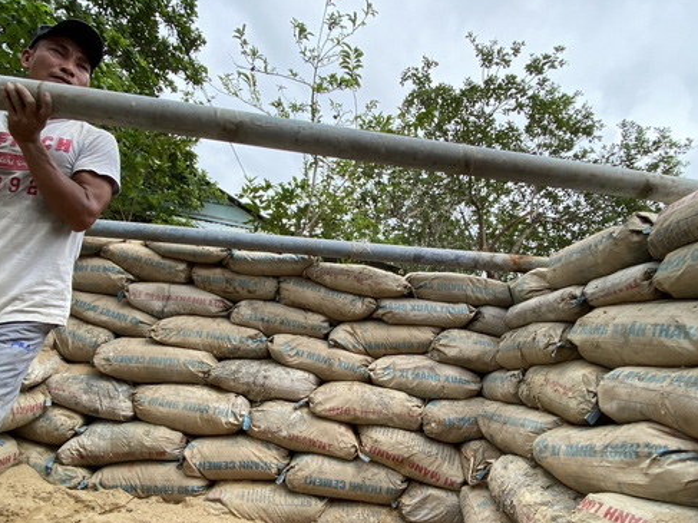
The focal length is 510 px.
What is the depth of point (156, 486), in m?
2.259
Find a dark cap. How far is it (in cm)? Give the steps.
Location: (76, 36)
Edges: (37, 27), (105, 48)
Apparent size = √((105 - 37)² + (48 - 27)²) = 71 px
Physical size ≈ 23.4 cm
Depth = focal length · physical size / apparent size = 510 · 23.4 / 71 = 168.1 cm
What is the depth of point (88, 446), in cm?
231.2
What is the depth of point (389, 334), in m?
2.534
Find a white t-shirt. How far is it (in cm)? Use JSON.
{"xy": [7, 224], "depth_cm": 152.0}
